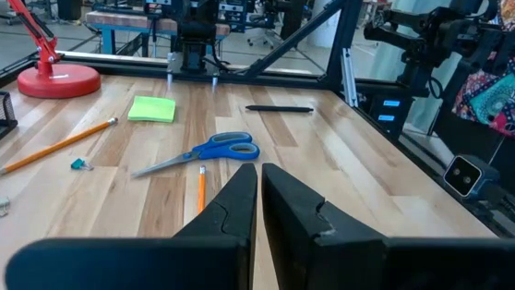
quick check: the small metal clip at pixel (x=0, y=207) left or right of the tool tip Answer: Left
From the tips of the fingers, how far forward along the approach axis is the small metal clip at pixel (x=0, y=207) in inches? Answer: 6.2 in
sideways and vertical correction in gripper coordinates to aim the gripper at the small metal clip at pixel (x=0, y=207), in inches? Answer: 9.8 in to the left; 4.9 in down
